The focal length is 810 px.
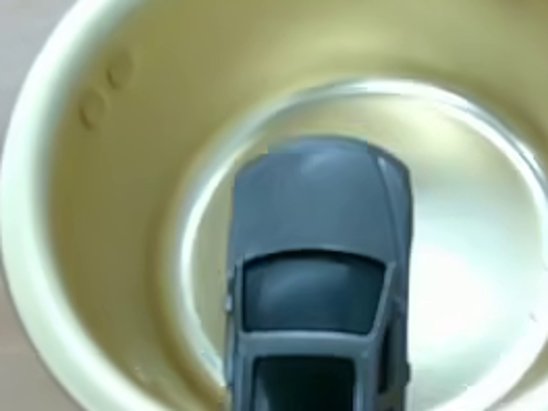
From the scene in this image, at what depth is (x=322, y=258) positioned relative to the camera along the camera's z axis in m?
0.107

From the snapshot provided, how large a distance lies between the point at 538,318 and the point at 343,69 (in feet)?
0.339

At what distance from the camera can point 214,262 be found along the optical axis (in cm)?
25.2

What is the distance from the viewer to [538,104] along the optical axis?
239 mm

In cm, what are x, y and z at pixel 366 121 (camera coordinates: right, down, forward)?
(3.1, -2.8, 26.7)

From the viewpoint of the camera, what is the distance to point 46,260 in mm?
193

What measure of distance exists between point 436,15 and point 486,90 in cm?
3.0

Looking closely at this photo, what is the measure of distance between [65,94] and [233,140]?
0.225ft

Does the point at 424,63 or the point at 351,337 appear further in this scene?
the point at 424,63

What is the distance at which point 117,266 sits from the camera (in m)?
0.231

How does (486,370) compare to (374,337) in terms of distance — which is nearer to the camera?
(374,337)

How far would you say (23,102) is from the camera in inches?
8.32

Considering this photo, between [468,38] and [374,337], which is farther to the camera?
[468,38]

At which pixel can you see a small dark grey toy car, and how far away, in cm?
(318,314), 10.6 cm

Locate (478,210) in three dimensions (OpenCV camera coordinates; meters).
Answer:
(0.064, 0.002, 0.246)

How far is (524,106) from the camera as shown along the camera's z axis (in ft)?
0.803

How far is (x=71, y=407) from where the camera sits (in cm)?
24.8
